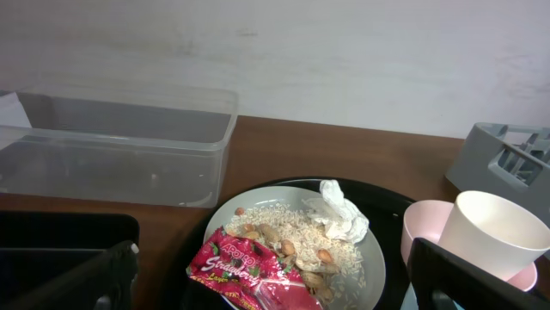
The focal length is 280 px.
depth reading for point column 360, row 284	277 millimetres
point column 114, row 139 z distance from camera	280 millimetres
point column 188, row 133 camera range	472 millimetres
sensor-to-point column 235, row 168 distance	440 millimetres
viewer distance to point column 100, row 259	78 millimetres
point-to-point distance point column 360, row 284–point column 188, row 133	345 millimetres
